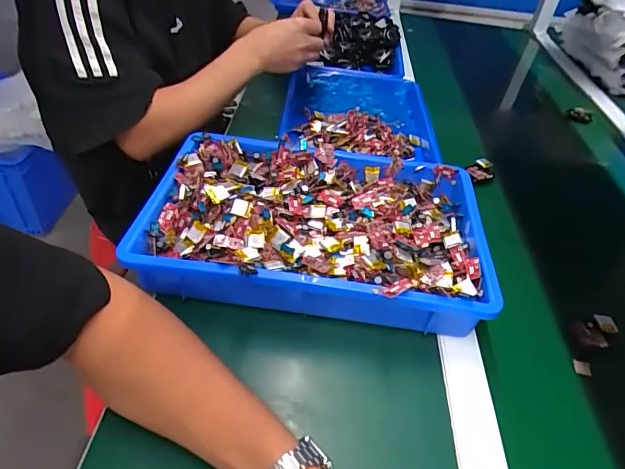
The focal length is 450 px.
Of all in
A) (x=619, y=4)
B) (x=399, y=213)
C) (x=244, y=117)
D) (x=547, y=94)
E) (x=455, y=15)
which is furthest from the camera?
(x=455, y=15)

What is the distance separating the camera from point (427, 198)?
0.56 m

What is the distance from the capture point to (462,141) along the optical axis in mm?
1332

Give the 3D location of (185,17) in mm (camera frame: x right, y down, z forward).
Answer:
(-231, -395, 820)

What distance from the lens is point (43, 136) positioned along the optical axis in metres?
1.27

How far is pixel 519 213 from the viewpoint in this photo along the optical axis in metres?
0.90

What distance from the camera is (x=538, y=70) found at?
1226 mm

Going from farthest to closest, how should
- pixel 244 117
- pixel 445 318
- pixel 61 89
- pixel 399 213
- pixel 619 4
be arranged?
1. pixel 619 4
2. pixel 244 117
3. pixel 61 89
4. pixel 399 213
5. pixel 445 318

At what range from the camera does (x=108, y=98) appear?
0.62m

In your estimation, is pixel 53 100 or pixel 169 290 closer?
pixel 169 290

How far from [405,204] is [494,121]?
936 mm

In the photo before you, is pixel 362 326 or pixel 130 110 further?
pixel 130 110

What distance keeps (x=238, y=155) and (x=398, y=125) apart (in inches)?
13.11

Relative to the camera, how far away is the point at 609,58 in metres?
0.91

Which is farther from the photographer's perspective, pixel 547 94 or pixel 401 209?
pixel 547 94

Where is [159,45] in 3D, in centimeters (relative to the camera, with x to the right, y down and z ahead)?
(-22.7, -28.1, 66.8)

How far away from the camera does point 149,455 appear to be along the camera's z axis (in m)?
0.34

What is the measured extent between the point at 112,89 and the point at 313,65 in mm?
393

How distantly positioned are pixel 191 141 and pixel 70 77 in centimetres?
19.5

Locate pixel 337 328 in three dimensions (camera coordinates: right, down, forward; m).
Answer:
(0.026, 0.097, 0.464)

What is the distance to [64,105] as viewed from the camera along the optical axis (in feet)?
2.09

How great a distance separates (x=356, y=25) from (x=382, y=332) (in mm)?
796

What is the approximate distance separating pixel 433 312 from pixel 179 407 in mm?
237
